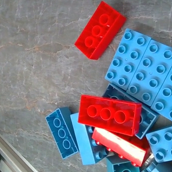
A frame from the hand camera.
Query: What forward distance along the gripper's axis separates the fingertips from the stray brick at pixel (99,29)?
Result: 17.7 centimetres
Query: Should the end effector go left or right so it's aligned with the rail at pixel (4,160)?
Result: left
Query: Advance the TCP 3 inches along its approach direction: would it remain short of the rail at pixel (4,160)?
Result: yes
